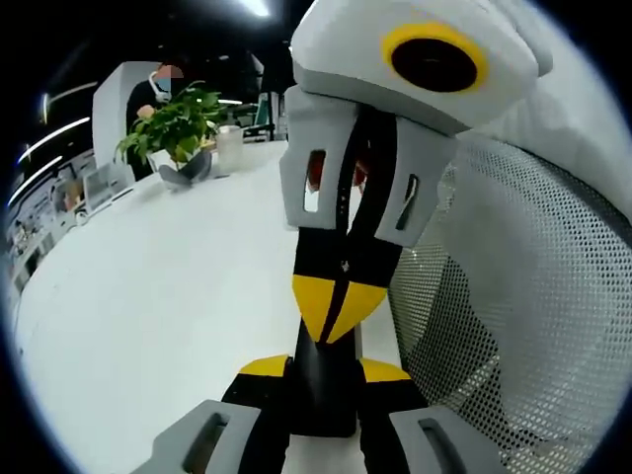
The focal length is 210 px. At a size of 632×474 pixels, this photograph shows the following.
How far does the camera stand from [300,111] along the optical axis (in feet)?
0.255

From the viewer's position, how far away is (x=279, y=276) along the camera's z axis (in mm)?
202

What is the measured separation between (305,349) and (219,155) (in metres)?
0.585

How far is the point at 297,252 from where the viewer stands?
111 mm

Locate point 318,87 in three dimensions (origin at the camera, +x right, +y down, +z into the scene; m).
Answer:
(-0.004, -0.069, 0.065)

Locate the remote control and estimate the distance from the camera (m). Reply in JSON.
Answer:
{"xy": [323, 395], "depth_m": 0.092}

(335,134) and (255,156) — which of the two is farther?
(255,156)

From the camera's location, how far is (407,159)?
89mm

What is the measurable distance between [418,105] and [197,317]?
0.689 ft

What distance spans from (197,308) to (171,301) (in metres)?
0.038

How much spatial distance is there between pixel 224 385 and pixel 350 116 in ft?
0.571

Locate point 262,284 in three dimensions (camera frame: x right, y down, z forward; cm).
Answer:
(-6.2, 2.8, 19.1)

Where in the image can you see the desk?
[148,296]

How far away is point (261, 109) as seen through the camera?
138.5 centimetres

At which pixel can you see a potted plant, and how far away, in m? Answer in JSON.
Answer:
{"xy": [173, 123], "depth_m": 0.371}

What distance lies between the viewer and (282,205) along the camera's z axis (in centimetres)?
33.8

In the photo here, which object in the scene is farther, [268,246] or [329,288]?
[268,246]

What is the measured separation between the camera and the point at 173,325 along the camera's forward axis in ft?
0.466

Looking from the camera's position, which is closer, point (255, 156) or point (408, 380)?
point (408, 380)

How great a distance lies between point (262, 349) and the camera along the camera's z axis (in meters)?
0.137
